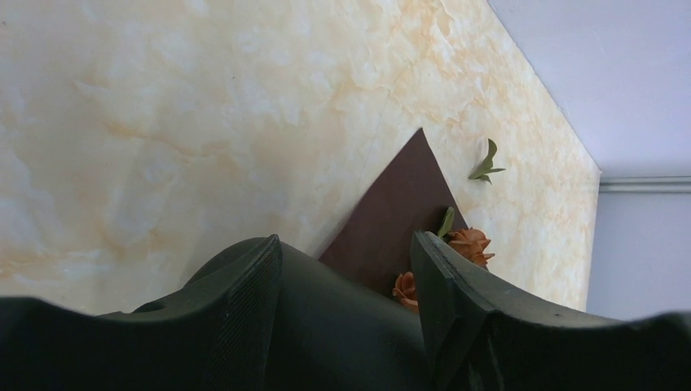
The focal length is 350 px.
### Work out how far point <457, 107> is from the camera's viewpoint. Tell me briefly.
380mm or so.

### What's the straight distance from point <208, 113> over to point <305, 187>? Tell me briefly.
Around 81mm.

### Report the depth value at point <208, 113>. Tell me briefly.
Close to 204mm.

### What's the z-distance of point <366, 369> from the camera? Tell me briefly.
Close to 140mm.

